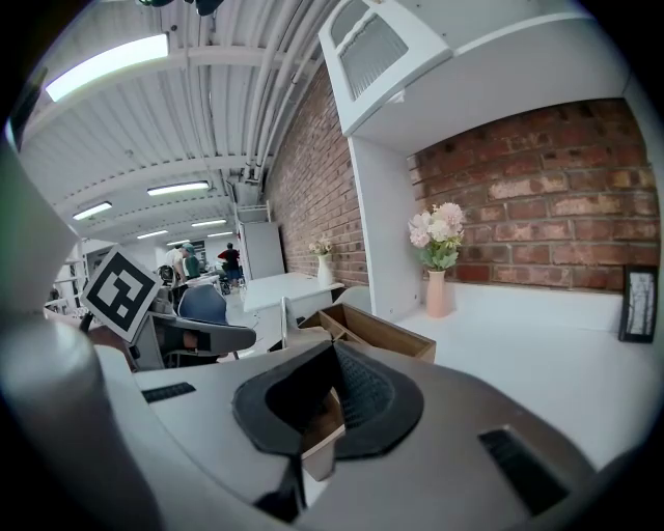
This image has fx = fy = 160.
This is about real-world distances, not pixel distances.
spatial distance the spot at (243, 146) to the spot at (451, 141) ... 299 centimeters
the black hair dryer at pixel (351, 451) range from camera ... Not visible
